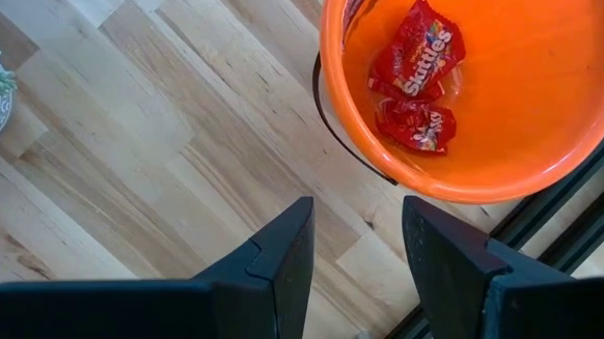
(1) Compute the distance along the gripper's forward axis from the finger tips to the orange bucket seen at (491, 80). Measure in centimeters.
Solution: Close to 17.7 centimeters.
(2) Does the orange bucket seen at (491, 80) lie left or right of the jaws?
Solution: Right for the orange bucket seen at (491, 80).
